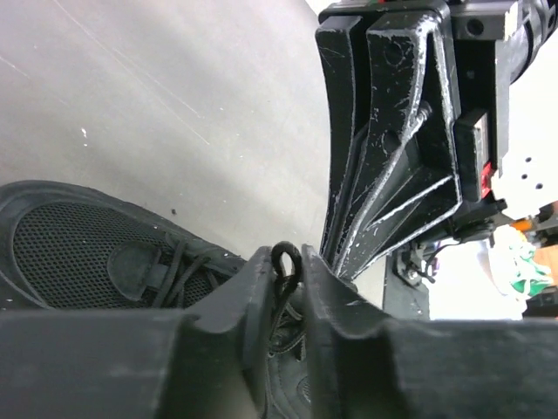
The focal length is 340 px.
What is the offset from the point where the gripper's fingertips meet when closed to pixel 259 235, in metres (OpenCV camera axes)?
(-0.024, 0.005, 0.178)

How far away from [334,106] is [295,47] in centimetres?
38.7

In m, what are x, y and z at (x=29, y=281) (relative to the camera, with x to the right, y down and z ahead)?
(-0.107, 0.030, 0.142)

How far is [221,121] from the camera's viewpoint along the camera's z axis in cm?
33.9

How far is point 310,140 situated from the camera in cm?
44.4

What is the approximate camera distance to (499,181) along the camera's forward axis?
421 millimetres

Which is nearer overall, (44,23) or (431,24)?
(431,24)

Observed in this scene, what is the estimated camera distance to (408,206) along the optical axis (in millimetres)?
174

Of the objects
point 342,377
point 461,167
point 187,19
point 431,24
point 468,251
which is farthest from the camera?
point 468,251

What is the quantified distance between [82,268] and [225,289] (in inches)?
3.66

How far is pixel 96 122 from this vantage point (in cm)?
24.8

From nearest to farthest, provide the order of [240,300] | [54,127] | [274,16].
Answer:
[240,300] → [54,127] → [274,16]

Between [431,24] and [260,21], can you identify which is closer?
[431,24]

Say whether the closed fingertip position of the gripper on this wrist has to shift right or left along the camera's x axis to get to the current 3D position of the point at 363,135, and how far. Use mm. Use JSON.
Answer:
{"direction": "right", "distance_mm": 35}

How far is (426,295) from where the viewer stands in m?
0.521

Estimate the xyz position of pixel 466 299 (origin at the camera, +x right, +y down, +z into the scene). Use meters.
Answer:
(0.347, 0.170, 0.640)

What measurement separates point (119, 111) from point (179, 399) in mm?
274

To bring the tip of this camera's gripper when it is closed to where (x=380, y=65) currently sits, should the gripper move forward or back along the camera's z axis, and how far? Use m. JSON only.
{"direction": "back", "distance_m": 0.024}

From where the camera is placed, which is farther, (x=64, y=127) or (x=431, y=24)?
(x=64, y=127)

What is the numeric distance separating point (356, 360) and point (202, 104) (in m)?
0.322

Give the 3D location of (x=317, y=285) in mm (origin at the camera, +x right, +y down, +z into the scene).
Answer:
(10, 21, 98)

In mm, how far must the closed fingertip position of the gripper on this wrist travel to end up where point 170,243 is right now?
67

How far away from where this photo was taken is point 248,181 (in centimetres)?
34.0

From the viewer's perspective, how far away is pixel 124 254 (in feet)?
0.524

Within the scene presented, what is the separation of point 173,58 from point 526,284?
89.5cm

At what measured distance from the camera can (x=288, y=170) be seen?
390mm

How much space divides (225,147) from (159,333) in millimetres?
311
